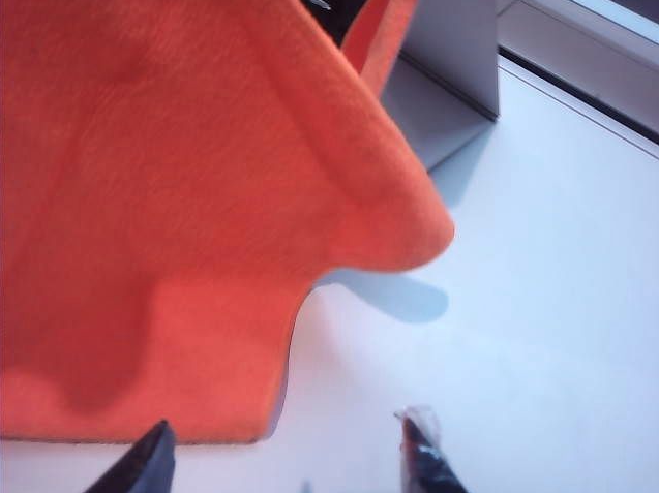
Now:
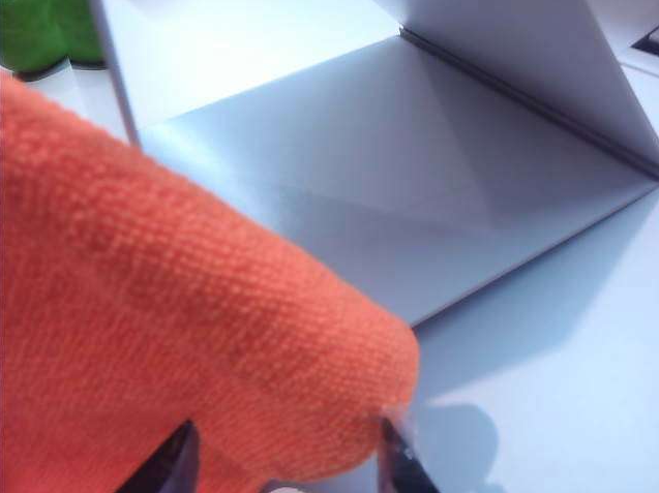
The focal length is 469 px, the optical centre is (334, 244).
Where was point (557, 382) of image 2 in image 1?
[458, 222]
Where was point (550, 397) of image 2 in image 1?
[456, 228]
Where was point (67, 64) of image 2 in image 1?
out of view
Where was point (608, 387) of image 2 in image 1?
[480, 222]
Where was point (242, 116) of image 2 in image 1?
hidden
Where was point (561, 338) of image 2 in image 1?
[457, 202]
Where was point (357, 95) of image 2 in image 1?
hidden
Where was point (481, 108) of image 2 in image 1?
[398, 69]
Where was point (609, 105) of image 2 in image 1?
[484, 80]
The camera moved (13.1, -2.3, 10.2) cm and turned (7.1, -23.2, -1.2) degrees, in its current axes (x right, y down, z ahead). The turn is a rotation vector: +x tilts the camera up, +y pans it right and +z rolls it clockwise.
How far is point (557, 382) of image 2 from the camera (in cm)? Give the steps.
In image 1: (458, 222)
Lens distortion: small
With the camera's turn undone = (458, 222) rotated by (-7.1, 23.2, 1.2) degrees = (701, 288)
Shift in x = 701 - 557 = 144 px
Pixels from centre = 701 - 334 = 367 px
Depth = (focal length * move right - pixels from centre * move ahead) / shift = (469 * 13.1 - 367 * 10.2) / 144 = (6143.9 - 3743.4) / 144 = 2400.5 / 144 = 16.7 cm
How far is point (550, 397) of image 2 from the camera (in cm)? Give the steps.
In image 1: (456, 228)
Lens distortion: small
With the camera's turn undone = (456, 228) rotated by (-7.1, 23.2, 1.2) degrees = (699, 296)
Shift in x = 699 - 550 = 149 px
Pixels from centre = 699 - 334 = 365 px
Depth = (focal length * move right - pixels from centre * move ahead) / shift = (469 * 13.1 - 365 * 10.2) / 149 = (6143.9 - 3723) / 149 = 2420.9 / 149 = 16.2 cm
